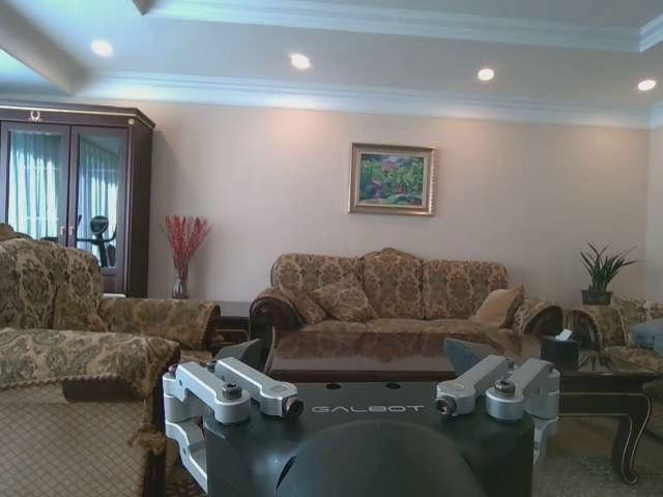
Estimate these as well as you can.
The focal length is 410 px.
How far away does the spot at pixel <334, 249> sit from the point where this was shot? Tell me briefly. That's 3.83 m.
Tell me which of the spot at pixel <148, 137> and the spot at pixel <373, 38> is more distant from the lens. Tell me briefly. The spot at pixel <148, 137> is farther.
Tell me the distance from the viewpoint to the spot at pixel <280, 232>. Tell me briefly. The camera is 3.79 m from the spot at pixel <280, 232>.
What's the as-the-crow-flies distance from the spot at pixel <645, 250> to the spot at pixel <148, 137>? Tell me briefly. It comes to 4.88 m.
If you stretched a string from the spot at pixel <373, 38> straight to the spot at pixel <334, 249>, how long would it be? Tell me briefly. Approximately 1.78 m.
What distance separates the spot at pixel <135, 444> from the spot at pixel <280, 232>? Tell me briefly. approx 2.61 m
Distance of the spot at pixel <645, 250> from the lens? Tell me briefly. 4.06 m, roughly.
